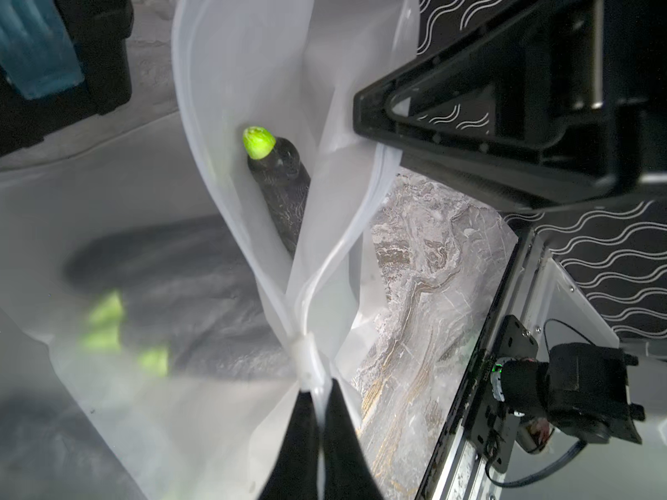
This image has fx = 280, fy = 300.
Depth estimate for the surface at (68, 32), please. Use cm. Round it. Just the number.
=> 19
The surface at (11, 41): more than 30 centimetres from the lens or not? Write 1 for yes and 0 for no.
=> 0
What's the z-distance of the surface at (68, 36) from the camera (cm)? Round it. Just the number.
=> 19
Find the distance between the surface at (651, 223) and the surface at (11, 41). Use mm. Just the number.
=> 780
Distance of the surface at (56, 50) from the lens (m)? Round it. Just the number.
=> 0.19
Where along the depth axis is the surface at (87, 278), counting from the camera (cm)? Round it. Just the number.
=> 24
